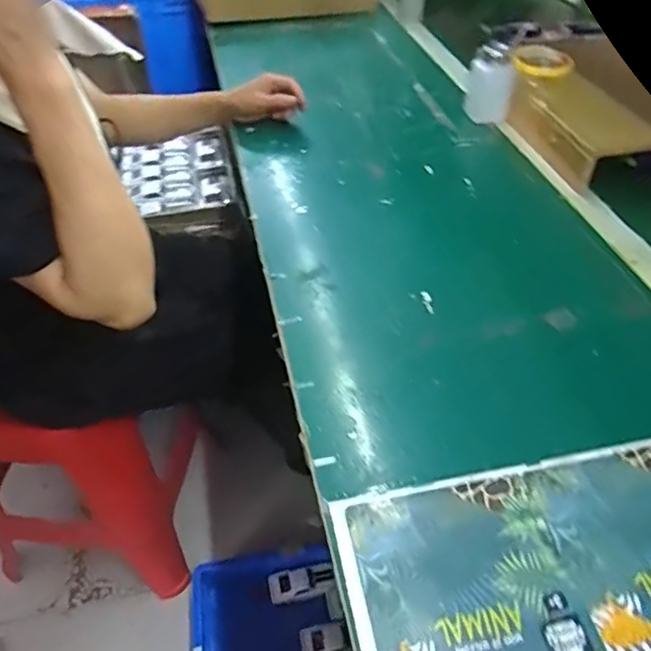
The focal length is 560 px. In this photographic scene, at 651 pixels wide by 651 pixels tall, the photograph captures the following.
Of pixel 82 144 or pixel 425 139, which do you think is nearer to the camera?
pixel 82 144

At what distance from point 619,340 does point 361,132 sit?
1.625 ft

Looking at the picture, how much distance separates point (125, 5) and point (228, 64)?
0.66 metres

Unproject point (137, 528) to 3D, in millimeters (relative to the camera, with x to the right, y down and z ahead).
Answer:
(-395, 427, 1179)

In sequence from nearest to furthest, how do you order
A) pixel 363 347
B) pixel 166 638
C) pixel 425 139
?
pixel 363 347
pixel 425 139
pixel 166 638

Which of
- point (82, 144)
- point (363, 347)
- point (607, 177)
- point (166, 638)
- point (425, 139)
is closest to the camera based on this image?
point (82, 144)

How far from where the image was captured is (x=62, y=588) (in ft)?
3.67

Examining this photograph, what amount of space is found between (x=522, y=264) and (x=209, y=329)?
0.44 meters

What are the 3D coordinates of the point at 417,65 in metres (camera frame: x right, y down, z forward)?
(0.175, -0.493, 1.062)

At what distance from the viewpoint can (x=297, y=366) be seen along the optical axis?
1.757 feet

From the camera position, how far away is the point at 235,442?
4.049 ft

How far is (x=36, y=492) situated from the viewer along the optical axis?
1172mm

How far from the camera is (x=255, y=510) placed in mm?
1223

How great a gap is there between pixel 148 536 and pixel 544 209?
99.2cm

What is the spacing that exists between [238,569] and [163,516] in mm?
211

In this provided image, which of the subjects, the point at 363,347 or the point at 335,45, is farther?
the point at 335,45

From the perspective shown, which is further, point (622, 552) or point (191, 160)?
point (191, 160)

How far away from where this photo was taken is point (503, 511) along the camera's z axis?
0.43m

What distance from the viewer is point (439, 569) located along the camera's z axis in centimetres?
40.3

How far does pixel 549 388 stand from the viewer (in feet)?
1.69

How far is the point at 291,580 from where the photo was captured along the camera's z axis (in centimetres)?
108.8

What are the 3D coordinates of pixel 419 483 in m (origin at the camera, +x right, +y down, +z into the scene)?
(0.076, 0.127, 0.449)

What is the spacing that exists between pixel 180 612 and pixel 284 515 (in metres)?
0.27
